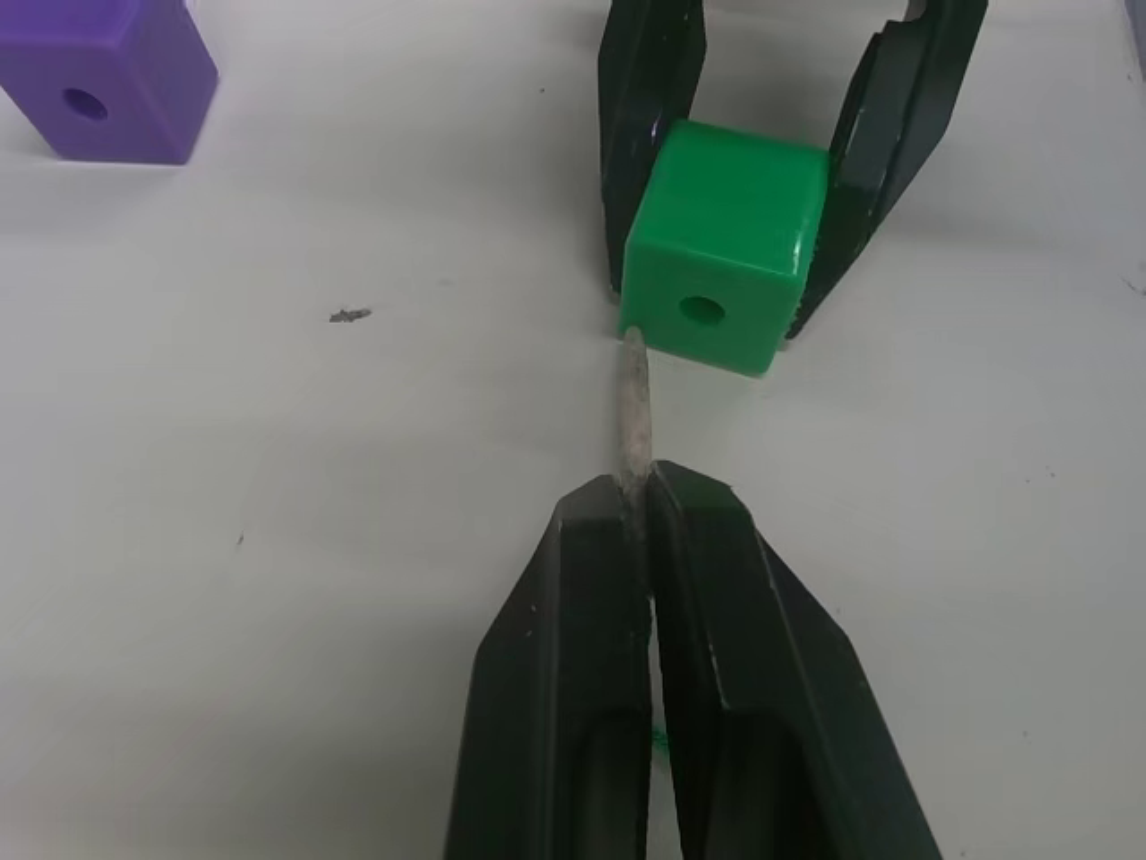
If you stood where the camera is, facing the same way, which way, left or right, would you turn your head to look straight at the purple block at x=113, y=79? -> left
Reading the picture downward from its upper edge, which comes last, the purple block at x=113, y=79 or the lime green block at x=722, y=240? -> the lime green block
